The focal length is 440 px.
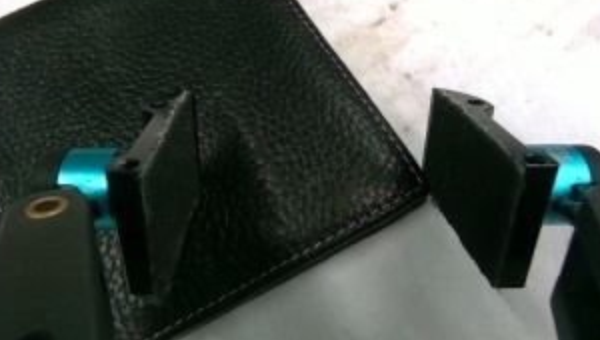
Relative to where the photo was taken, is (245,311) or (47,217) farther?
(245,311)

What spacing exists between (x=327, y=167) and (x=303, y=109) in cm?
1.6

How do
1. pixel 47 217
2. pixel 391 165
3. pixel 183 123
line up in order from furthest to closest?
pixel 391 165 > pixel 183 123 > pixel 47 217

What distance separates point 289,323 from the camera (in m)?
0.101

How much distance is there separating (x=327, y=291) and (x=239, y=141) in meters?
0.041

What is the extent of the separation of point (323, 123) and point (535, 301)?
60 millimetres

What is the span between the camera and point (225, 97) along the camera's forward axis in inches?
4.32

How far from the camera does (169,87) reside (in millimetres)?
113

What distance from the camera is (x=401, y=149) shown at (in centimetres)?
10.7

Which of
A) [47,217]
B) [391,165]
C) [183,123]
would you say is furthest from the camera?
[391,165]

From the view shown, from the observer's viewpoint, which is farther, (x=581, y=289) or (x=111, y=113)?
(x=111, y=113)

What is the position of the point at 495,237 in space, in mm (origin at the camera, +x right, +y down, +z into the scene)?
(32, 11, 75)

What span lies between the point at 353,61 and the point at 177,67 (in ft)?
0.163

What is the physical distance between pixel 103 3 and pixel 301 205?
0.090m

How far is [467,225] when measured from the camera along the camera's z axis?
83 millimetres

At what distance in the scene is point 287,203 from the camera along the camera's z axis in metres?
0.107

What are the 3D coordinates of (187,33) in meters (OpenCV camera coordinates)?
(-0.032, -0.039, 0.121)

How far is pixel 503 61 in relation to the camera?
120 mm

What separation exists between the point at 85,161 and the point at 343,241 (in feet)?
0.191

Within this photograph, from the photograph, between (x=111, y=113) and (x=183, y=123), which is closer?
(x=183, y=123)

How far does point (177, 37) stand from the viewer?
12.0 centimetres

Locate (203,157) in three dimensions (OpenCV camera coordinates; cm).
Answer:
(-2.3, -0.3, 10.4)

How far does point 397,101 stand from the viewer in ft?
0.388
